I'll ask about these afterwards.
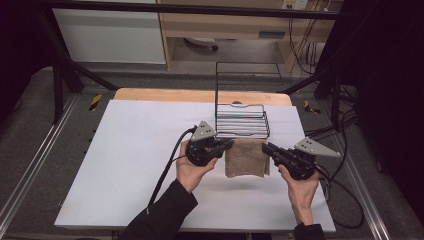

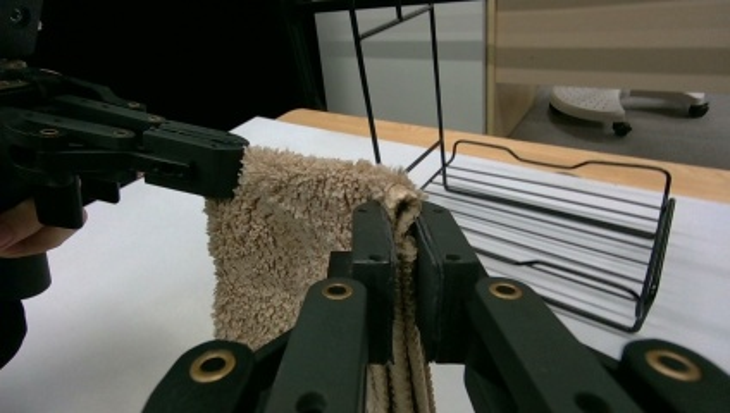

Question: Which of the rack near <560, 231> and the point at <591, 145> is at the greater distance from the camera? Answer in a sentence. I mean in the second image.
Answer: My answer is the point at <591, 145>.

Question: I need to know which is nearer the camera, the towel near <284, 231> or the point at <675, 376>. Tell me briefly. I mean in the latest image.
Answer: Closer: the point at <675, 376>

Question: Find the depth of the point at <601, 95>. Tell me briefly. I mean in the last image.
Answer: About 1.733 meters.

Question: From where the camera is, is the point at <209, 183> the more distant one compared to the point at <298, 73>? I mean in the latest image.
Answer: No.

